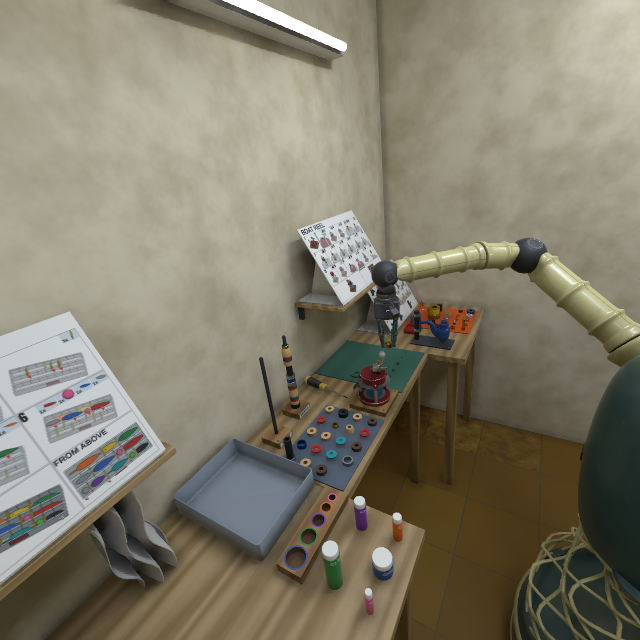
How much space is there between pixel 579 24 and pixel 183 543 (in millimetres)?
2131

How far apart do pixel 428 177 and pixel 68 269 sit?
162.9cm

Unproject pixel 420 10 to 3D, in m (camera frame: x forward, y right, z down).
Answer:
(1.506, 0.436, -1.343)

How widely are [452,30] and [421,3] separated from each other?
0.18 m

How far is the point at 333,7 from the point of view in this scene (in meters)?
1.29

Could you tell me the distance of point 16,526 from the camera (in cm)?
47.6

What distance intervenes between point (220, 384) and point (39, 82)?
0.75 meters

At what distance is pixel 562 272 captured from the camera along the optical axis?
3.414ft

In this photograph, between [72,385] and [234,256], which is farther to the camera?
[234,256]

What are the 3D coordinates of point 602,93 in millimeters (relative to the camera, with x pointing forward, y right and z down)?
(1328, 1081, -867)

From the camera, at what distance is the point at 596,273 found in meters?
1.56

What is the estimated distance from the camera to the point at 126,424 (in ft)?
2.01

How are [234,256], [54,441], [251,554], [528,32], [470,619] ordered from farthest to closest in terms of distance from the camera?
[528,32], [470,619], [234,256], [251,554], [54,441]

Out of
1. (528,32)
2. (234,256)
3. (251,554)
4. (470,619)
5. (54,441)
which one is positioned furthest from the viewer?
(528,32)

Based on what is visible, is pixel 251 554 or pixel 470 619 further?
pixel 470 619

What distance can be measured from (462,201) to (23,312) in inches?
69.01

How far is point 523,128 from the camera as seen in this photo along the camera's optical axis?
1.49 m

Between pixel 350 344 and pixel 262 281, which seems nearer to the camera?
pixel 262 281

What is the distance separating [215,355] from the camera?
989 mm

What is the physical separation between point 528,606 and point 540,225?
1459 mm

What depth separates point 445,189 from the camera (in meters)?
1.74

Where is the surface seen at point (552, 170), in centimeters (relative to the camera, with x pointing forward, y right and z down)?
(149.6, 100.2, -64.4)

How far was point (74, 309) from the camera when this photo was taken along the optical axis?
2.188ft
